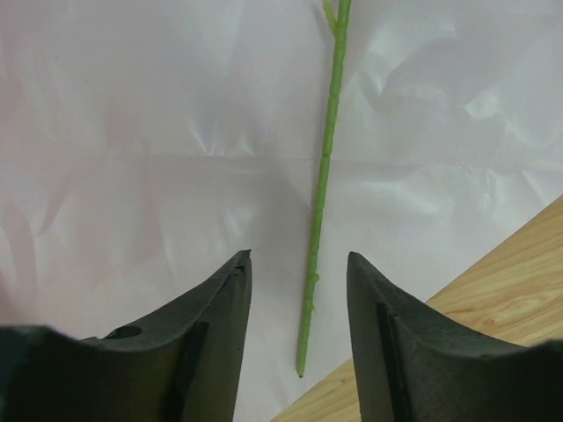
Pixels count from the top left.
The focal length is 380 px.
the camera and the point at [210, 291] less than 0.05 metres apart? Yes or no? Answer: No
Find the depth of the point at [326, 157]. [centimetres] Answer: About 18.3 centimetres
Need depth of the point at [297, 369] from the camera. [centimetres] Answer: About 21.3 centimetres
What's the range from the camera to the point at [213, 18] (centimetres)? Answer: About 17.2 centimetres
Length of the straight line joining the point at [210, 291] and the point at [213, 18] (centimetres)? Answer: About 12.9 centimetres
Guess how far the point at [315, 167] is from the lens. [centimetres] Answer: About 18.5 centimetres
